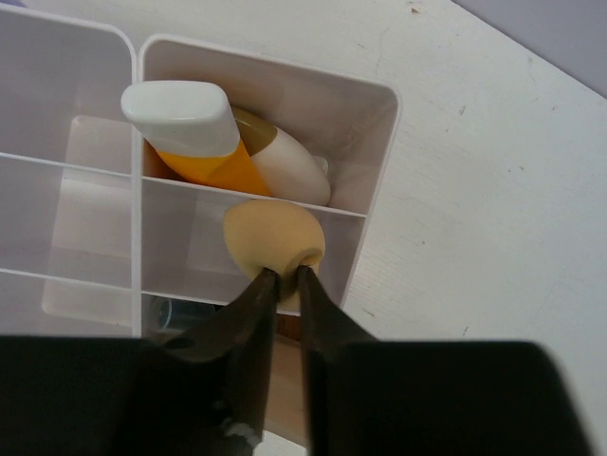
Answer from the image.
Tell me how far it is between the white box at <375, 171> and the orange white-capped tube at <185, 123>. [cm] 7.7 cm.
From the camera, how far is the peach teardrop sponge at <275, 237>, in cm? 14.5 cm.
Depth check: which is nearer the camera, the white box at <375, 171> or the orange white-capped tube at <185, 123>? The orange white-capped tube.
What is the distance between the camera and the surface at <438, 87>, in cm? 27.4 cm.
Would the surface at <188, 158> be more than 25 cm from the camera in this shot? No.
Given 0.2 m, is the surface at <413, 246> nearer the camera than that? No.
